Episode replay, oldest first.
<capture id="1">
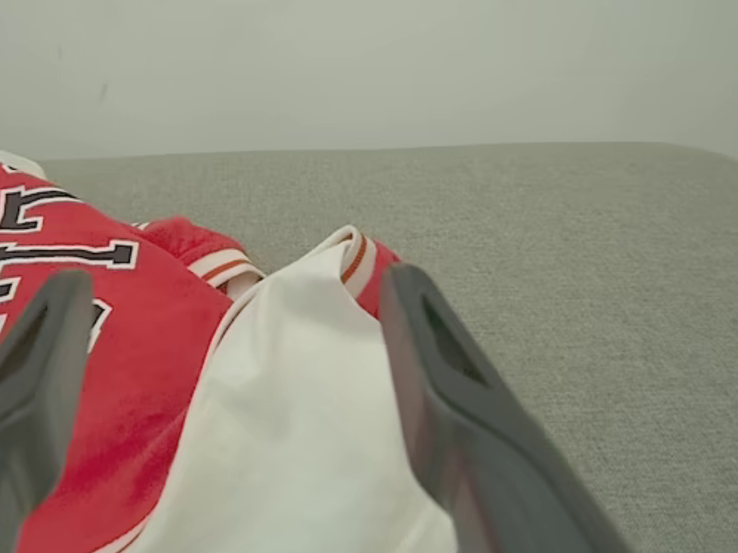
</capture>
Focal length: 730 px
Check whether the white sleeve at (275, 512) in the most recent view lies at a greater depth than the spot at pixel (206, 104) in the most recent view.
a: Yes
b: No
b

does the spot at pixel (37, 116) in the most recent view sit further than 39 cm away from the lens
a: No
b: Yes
b

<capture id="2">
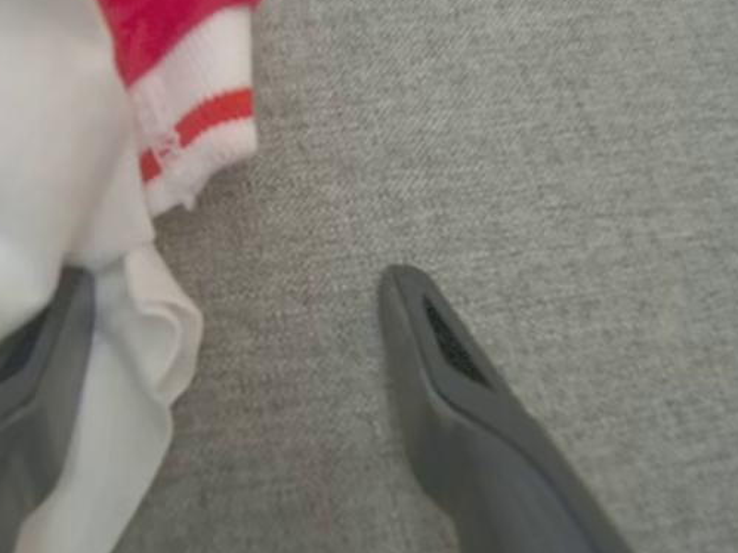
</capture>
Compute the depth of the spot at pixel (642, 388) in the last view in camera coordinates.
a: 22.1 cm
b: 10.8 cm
b

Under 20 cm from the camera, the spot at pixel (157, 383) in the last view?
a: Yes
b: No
a

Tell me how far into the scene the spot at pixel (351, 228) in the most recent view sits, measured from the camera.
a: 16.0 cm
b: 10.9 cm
b

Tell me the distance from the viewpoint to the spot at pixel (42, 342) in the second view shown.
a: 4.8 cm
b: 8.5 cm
b

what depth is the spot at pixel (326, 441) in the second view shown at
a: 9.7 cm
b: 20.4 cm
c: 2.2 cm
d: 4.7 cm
a

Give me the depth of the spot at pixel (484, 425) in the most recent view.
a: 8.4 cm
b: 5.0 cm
a

